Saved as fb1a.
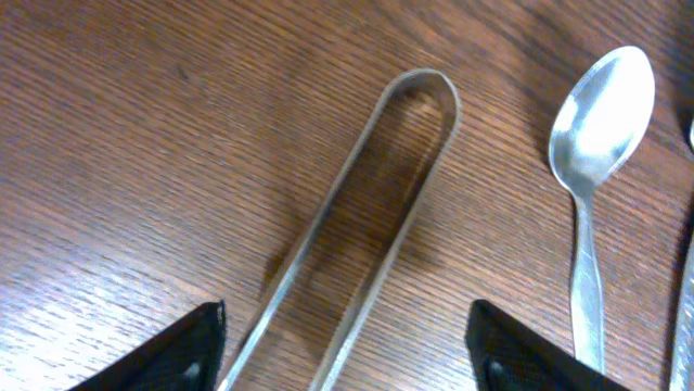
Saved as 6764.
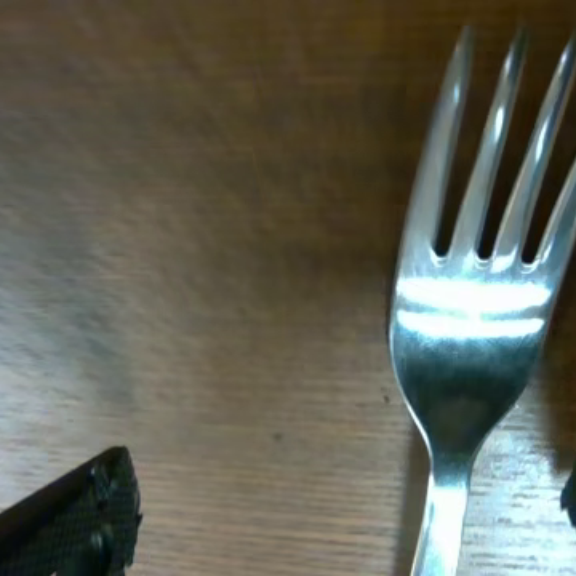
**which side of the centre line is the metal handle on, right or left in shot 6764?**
right

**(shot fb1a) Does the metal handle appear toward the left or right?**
right

